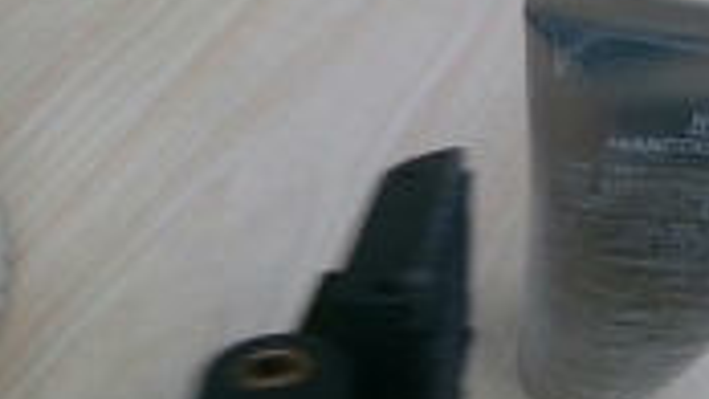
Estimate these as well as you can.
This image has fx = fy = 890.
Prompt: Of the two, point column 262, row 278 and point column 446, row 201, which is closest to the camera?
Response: Point column 446, row 201.

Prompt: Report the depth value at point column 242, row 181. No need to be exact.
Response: Roughly 256 millimeters.

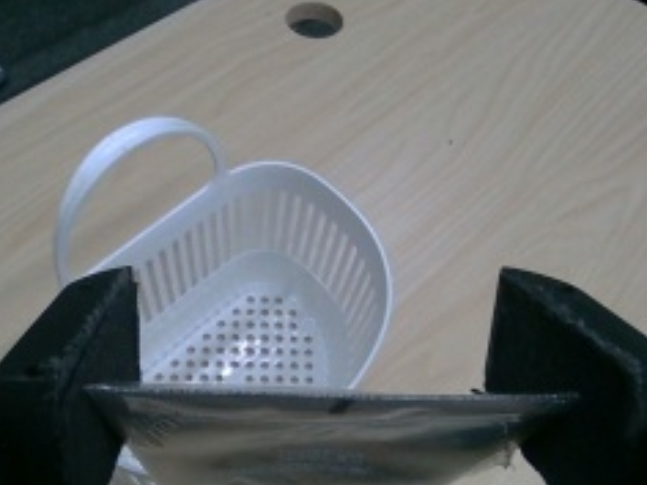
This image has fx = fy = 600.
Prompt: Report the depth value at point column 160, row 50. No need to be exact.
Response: Roughly 474 millimeters.

